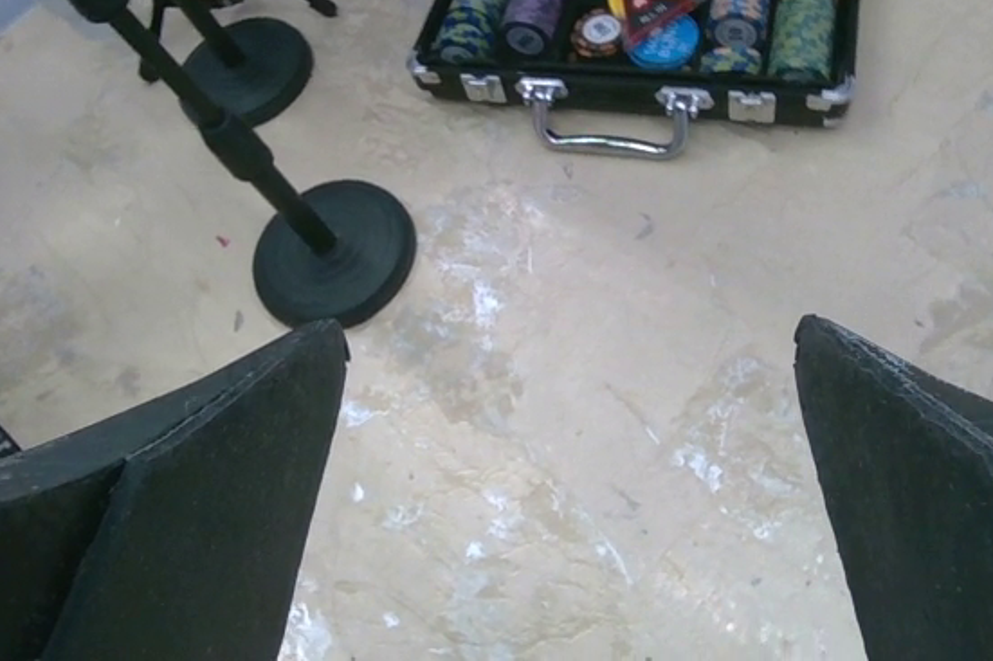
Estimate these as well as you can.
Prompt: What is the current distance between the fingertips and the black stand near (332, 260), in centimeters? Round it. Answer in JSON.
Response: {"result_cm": 38}

